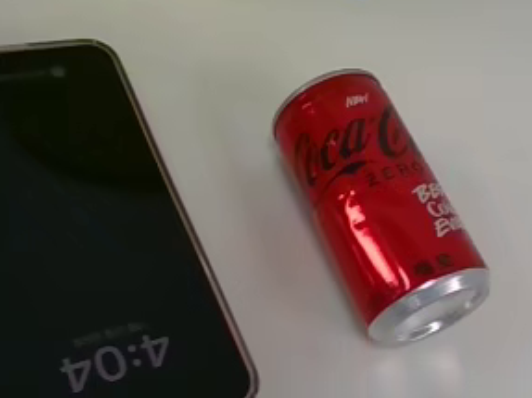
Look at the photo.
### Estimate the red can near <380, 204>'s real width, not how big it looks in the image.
5.3 centimetres

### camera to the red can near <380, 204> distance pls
27.2 centimetres

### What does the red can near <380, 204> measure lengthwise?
11.2 centimetres

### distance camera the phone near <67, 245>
23.8 centimetres

